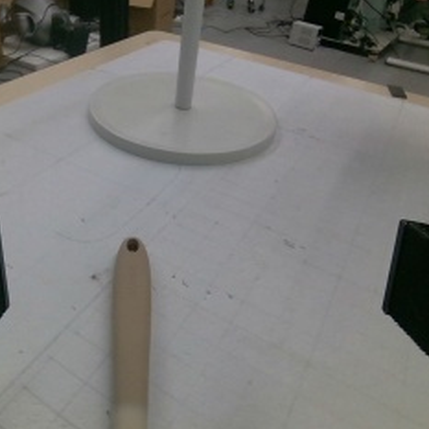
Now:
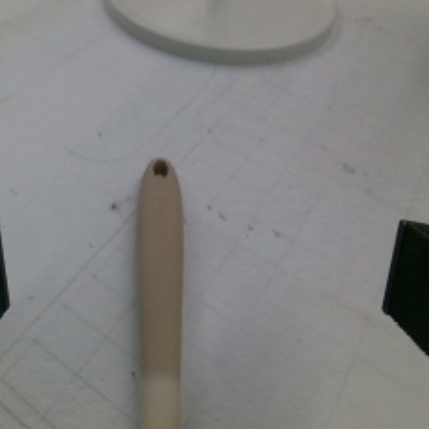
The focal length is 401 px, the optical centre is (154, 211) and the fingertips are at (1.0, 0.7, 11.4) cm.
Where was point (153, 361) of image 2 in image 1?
[124, 394]
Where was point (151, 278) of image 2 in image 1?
[124, 330]
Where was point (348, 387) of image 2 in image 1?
[292, 419]
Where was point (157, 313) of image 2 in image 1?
[128, 357]
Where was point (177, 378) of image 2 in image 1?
[145, 411]
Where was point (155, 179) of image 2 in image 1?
[128, 253]
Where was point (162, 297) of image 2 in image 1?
[133, 344]
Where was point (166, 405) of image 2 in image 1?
out of view
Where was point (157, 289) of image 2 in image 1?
[128, 339]
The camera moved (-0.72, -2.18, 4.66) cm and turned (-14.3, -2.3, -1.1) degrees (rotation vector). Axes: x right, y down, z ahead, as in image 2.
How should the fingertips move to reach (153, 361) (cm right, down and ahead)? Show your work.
In image 1: (124, 394)
Lens distortion: small
With the camera's turn undone = (124, 394) rotated by (14.3, 2.3, 1.1) degrees = (140, 283)
Parallax in y = 283 − 361 = -78 px
Pixels from centre = 283 − 211 = 72 px
Depth = (focal length × move down − pixels from centre × move ahead) / parallax = (401 × (-2.18) − 72 × 4.66) / (-78) = (-874.18 − 335.52) / (-78) = -1209.7 / (-78) = 15.5 cm
Right of the camera = (x − centre x) × depth / focal length = (153 − 154) × 15.5 / 401 = 0.0 cm
Down from the camera = (y − centre y) × depth / focal length = (361 − 211) × 15.5 / 401 = 5.8 cm
From the fingertips = (right, down, depth) − fingertips = (0.0, 5.8, 15.5) − (1.0, 0.7, 11.4) = (-1.0, 5.1, 4.1) cm
Would closing now pinch that exact spot? no
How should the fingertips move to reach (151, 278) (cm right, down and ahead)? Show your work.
In image 1: (124, 330)
Lens distortion: small
With the camera's turn undone = (124, 330) rotated by (14.3, 2.3, 1.1) degrees = (140, 226)
Parallax in y = 226 − 278 = -52 px
Pixels from centre = 226 − 211 = 15 px
Depth = (focal length × move down − pixels from centre × move ahead) / parallax = (401 × (-2.18) − 15 × 4.66) / (-52) = (-874.18 − 69.9) / (-52) = -944.08 / (-52) = 18.2 cm
Right of the camera = (x − centre x) × depth / focal length = (151 − 154) × 18.2 / 401 = -0.1 cm
Down from the camera = (y − centre y) × depth / focal length = (278 − 211) × 18.2 / 401 = 3.0 cm
From the fingertips = (right, down, depth) − fingertips = (-0.1, 3.0, 18.2) − (1.0, 0.7, 11.4) = (-1.1, 2.3, 6.8) cm
Would closing now pinch that exact spot? no
